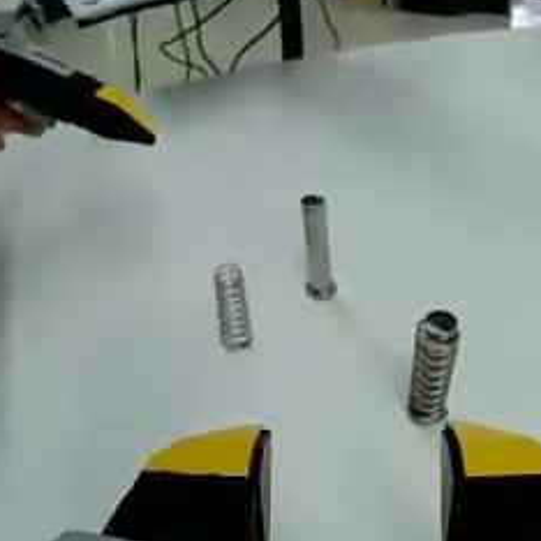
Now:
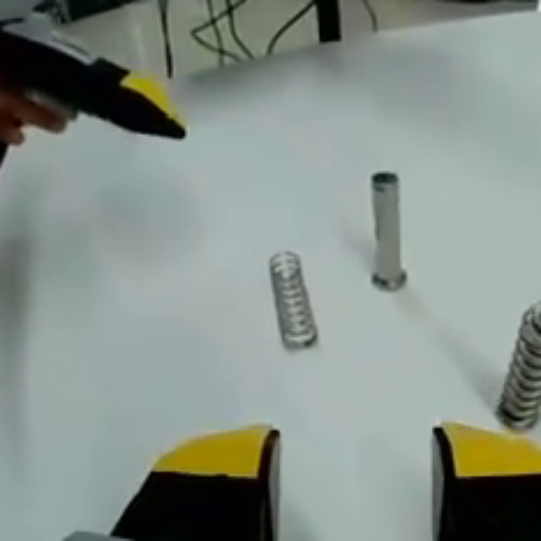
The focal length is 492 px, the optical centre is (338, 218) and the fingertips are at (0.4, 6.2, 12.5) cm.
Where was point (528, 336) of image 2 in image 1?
[424, 342]
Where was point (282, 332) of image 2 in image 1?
[223, 334]
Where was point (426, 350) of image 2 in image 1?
[353, 355]
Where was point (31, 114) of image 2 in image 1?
[11, 121]
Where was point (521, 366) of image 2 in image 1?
[421, 369]
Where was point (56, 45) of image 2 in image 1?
[35, 58]
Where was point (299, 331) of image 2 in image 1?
[237, 334]
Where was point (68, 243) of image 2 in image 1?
[44, 248]
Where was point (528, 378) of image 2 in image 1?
[429, 379]
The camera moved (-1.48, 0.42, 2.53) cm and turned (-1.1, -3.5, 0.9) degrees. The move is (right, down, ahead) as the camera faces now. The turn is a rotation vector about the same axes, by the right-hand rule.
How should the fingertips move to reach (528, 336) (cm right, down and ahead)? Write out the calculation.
Same point in image 1: (424, 342)
Lens distortion: too large to triangulate
Estimated depth ≈ 14.2 cm
Right of the camera ≈ 5.9 cm
Down from the camera ≈ 3.7 cm
From the fingertips = (right, down, depth) - fingertips = (5.9, 3.7, 14.2) - (0.4, 6.2, 12.5) = (5.5, -2.5, 1.7) cm
Would the fingertips close on that exact spot? no
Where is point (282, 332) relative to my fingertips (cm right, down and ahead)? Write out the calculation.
Same point in image 1: (223, 334)
Lens distortion: too large to triangulate
Estimated depth ≈ 21.1 cm
Right of the camera = (x - centre x) × depth / focal length = (282 - 338) × 21.1 / 492 = -2.4 cm
Down from the camera = (y - centre y) × depth / focal length = (332 - 218) × 21.1 / 492 = 4.9 cm
From the fingertips = (right, down, depth) - fingertips = (-2.4, 4.9, 21.1) - (0.4, 6.2, 12.5) = (-2.8, -1.3, 8.6) cm
Would the fingertips close on that exact spot? no
